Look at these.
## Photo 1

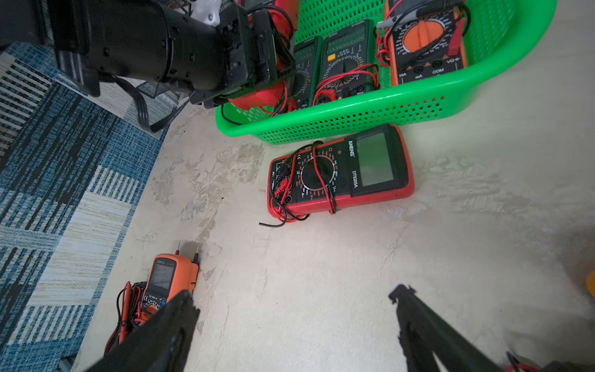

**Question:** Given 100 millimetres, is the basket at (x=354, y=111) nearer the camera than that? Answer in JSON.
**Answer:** {"value": false}

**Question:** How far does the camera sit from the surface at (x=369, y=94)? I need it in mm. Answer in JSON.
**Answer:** {"value_mm": 212}

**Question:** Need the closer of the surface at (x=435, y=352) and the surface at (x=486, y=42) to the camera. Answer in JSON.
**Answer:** {"value": "surface at (x=435, y=352)"}

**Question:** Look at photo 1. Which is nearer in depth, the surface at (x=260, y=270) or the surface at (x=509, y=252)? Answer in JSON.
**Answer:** {"value": "surface at (x=509, y=252)"}

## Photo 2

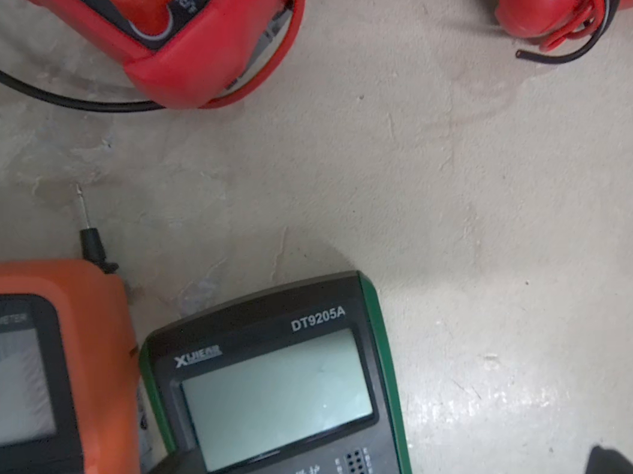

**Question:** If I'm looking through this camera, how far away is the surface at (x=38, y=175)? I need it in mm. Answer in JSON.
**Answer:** {"value_mm": 171}

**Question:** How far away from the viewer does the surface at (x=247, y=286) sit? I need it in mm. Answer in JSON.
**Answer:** {"value_mm": 173}

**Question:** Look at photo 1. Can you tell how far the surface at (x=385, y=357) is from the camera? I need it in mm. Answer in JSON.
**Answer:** {"value_mm": 206}

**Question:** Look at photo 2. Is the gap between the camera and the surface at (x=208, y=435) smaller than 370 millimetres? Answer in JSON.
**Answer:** {"value": true}

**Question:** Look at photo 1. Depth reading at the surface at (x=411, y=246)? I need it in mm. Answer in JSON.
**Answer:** {"value_mm": 228}

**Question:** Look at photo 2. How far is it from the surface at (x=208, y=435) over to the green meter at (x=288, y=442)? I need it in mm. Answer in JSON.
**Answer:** {"value_mm": 27}

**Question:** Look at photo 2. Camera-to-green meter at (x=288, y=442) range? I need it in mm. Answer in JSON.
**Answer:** {"value_mm": 151}

